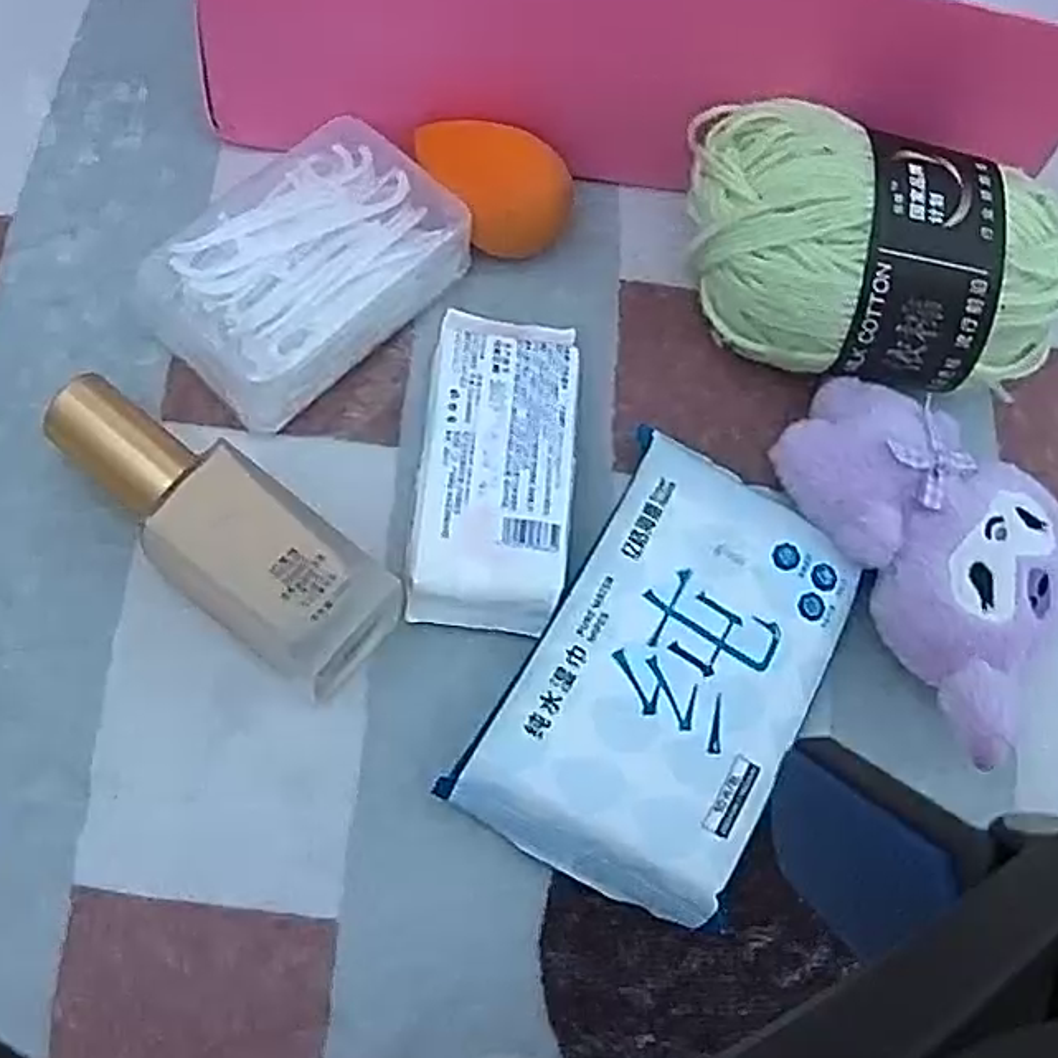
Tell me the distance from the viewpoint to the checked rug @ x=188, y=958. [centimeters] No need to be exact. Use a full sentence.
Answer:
In camera coordinates, the checked rug @ x=188, y=958 has a depth of 30 centimeters.
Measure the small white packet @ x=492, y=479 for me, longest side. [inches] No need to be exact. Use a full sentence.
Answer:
At its longest, the small white packet @ x=492, y=479 measures roughly 4 inches.
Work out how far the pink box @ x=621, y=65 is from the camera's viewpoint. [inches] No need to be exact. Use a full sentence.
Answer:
The z-distance from the camera to the pink box @ x=621, y=65 is 14 inches.
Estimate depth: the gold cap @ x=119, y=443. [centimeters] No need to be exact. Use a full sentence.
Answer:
From the lens, the gold cap @ x=119, y=443 is about 33 centimeters away.
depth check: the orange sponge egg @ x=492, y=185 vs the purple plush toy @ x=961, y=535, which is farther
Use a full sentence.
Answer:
From the camera's viewpoint, the farther of the orange sponge egg @ x=492, y=185 and the purple plush toy @ x=961, y=535 is the orange sponge egg.
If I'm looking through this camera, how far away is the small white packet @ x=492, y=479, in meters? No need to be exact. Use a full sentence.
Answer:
In camera coordinates, the small white packet @ x=492, y=479 has a depth of 0.33 meters.
